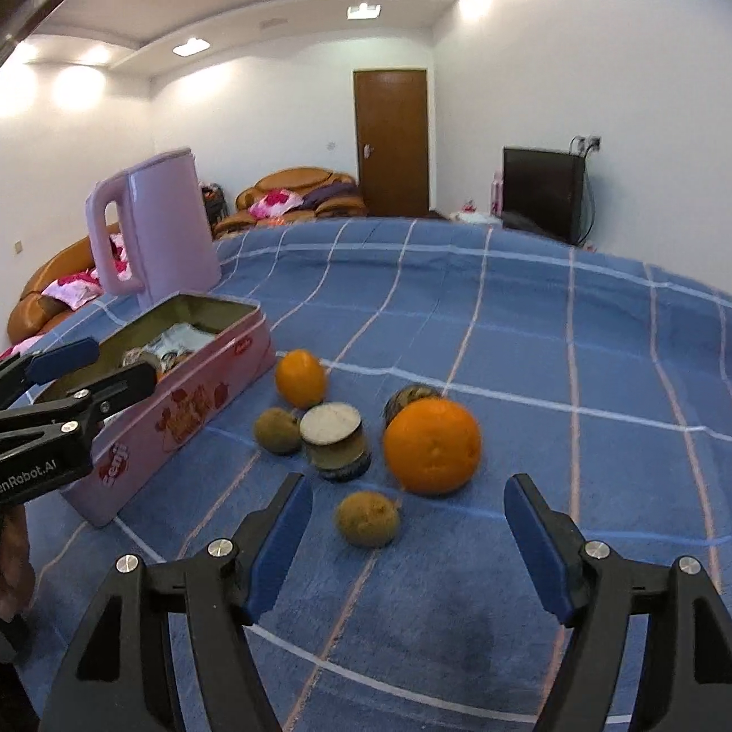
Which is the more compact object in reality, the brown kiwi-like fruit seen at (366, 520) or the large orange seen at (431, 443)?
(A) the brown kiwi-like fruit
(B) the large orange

(A) the brown kiwi-like fruit

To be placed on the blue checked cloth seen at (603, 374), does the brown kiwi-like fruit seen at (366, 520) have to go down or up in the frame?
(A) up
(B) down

(A) up

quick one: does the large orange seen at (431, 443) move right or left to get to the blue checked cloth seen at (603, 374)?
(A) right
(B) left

(A) right

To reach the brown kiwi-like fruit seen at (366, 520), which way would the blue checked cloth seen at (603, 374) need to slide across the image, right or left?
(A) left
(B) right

(A) left

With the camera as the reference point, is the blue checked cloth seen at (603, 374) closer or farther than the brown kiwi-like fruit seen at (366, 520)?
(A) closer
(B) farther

(B) farther

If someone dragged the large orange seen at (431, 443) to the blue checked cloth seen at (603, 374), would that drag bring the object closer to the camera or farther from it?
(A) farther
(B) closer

(A) farther

